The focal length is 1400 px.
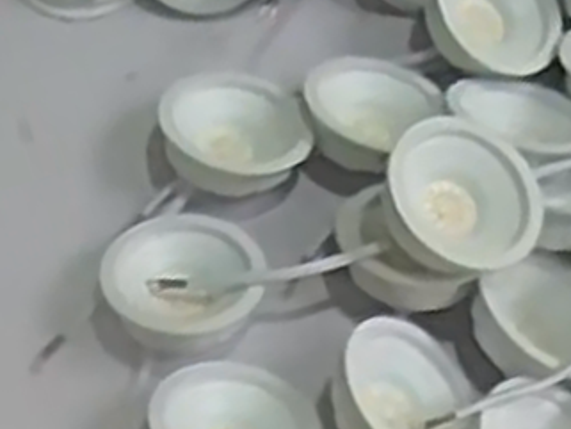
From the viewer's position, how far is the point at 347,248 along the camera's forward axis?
622 mm

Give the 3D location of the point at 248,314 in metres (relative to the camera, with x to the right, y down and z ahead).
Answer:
(-0.017, 0.045, 0.627)

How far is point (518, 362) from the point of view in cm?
60.1

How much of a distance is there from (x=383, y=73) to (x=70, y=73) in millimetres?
153

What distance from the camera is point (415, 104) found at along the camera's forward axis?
674 millimetres

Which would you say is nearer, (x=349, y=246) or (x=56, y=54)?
(x=349, y=246)

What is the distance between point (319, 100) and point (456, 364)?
138 mm

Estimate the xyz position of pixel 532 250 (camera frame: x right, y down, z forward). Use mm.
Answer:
(110, 16, 624)

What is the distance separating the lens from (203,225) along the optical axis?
2.045 ft

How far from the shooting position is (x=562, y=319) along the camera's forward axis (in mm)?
630

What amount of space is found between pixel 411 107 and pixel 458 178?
0.07 meters

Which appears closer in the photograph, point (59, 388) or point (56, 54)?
point (59, 388)

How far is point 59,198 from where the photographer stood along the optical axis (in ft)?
2.15

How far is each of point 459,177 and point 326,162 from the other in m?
0.07

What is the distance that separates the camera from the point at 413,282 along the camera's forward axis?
0.60 m

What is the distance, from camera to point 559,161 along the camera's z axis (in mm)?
644

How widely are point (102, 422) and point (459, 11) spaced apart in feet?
0.90

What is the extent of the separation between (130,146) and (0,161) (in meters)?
0.06

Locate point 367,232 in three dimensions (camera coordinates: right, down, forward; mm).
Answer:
(36, 8, 623)

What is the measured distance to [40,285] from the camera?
63.3cm
